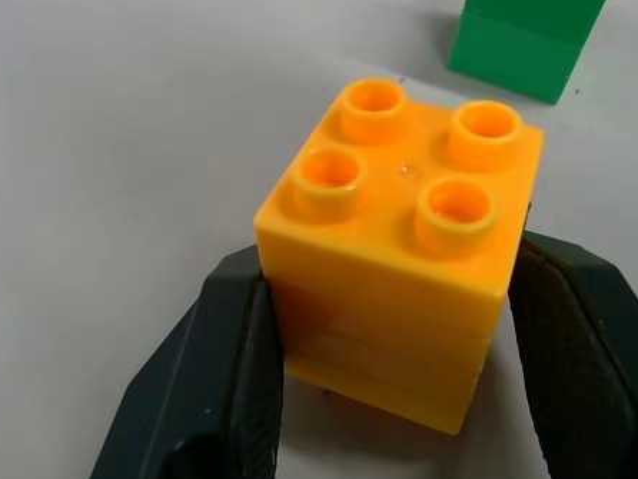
The distance from the camera to the spot at (x=395, y=125) is 8.3 centimetres.
The distance of the studded yellow-orange cube at (x=394, y=249) from the spot at (x=535, y=363) is about 3.2 centimetres.
Measured from the camera, the studded yellow-orange cube at (x=394, y=249) is 7.1 centimetres away.
The spot at (x=281, y=190) appears at a camera distance of 7.8 centimetres.
The distance of the spot at (x=389, y=349) from the spot at (x=527, y=169) is about 3.3 centimetres.
The distance from the spot at (x=281, y=190) to the spot at (x=166, y=406) is 3.2 centimetres.
